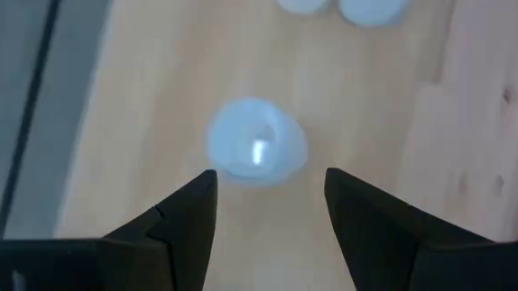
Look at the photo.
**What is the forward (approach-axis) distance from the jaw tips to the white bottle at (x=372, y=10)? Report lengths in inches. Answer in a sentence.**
Only counting the approach direction, the white bottle at (x=372, y=10) is forward of the fingertip plane by 2.2 in.

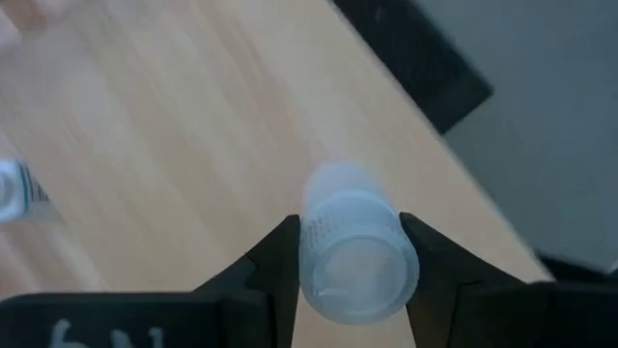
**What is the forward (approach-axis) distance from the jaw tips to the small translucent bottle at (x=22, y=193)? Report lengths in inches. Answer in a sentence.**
Only counting the approach direction, the small translucent bottle at (x=22, y=193) is forward of the fingertip plane by 5.7 in.

